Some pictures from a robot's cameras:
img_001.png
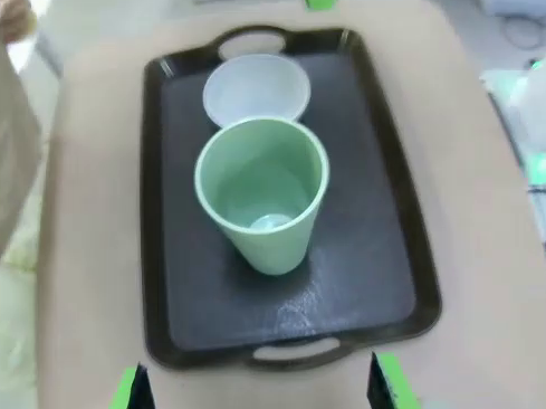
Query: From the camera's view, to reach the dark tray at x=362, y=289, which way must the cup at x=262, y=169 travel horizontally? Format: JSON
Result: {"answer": "right"}
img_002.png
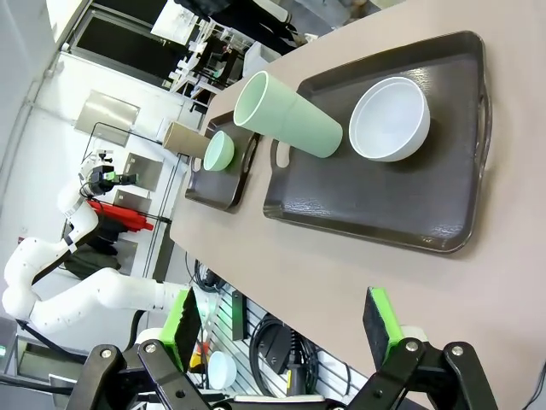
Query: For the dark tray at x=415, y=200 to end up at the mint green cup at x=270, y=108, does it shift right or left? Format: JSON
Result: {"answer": "left"}
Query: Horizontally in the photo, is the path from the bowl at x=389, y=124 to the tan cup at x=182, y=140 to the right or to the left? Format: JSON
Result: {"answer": "left"}
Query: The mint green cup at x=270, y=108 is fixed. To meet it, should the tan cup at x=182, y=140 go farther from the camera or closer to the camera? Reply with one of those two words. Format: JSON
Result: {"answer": "closer"}
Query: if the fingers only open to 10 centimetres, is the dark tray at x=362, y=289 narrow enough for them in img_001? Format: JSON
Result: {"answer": false}
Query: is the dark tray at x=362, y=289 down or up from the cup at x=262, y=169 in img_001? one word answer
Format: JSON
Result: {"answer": "down"}
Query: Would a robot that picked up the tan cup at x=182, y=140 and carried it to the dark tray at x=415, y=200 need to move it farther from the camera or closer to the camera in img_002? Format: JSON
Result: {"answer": "closer"}
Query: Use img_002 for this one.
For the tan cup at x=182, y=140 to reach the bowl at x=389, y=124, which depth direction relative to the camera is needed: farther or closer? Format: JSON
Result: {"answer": "closer"}
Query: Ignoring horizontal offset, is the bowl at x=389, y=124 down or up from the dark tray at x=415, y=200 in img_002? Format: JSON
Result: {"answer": "up"}
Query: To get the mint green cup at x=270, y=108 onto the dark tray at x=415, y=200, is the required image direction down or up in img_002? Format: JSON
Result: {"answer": "down"}
